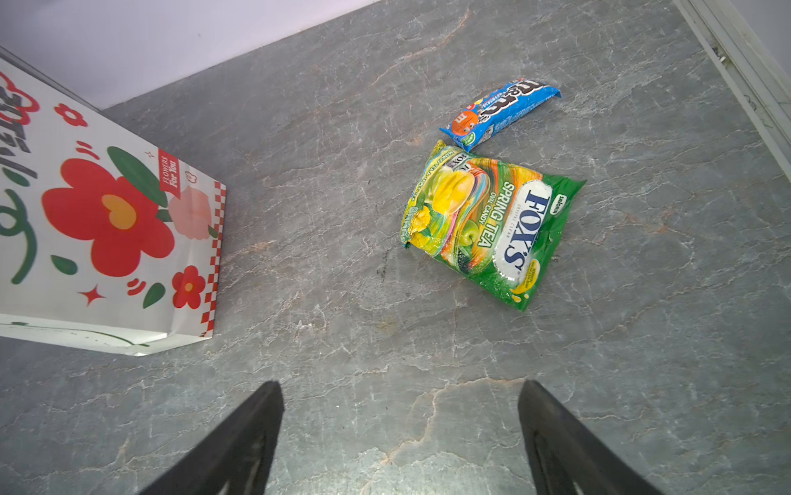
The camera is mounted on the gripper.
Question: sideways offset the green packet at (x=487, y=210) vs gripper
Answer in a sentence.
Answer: Measured left/right from the fingertips, the green packet at (x=487, y=210) sits 84 mm right.

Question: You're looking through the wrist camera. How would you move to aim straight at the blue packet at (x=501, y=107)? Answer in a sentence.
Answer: The lateral and vertical move bringing the gripper in line with the blue packet at (x=501, y=107) is 110 mm right and 72 mm up.

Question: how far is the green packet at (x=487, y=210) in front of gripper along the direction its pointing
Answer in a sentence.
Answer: The green packet at (x=487, y=210) lies ahead of the gripper tips, along the gripper axis, by 177 mm.

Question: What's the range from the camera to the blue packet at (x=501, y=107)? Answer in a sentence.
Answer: In this image, the depth of the blue packet at (x=501, y=107) is roughly 290 mm.

